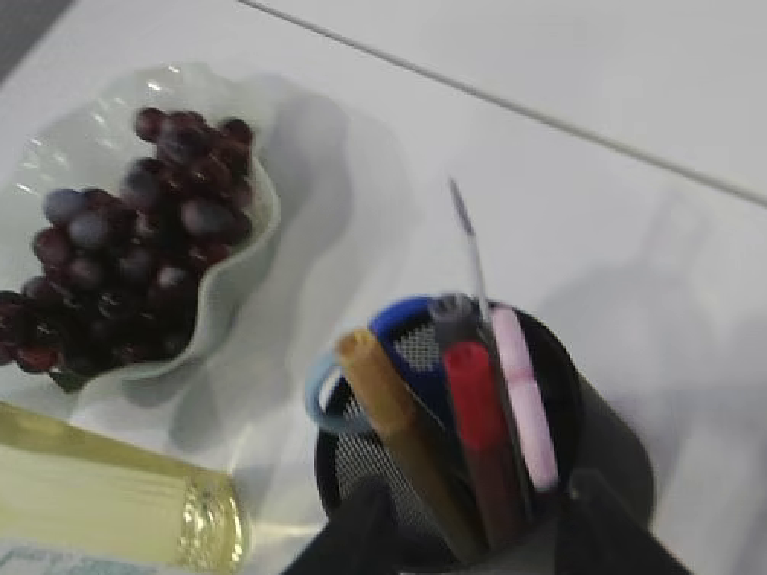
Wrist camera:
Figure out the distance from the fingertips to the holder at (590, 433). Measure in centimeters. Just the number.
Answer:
8.9
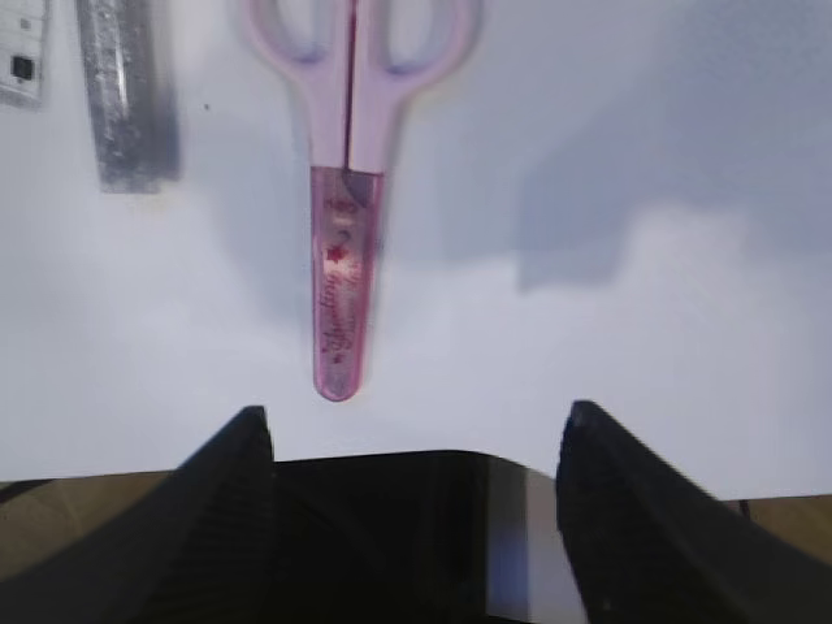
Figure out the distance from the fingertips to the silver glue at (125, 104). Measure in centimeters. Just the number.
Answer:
10.5
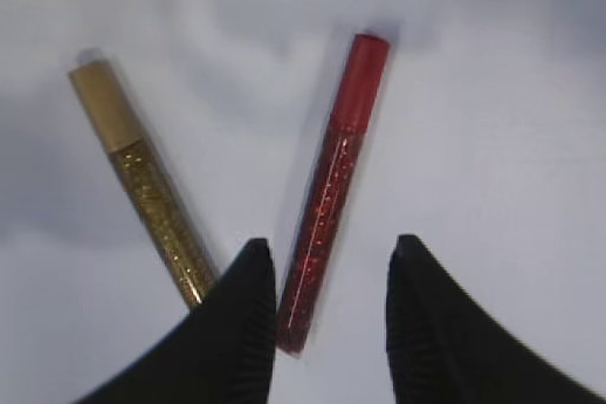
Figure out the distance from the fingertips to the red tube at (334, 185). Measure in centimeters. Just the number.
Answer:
8.3
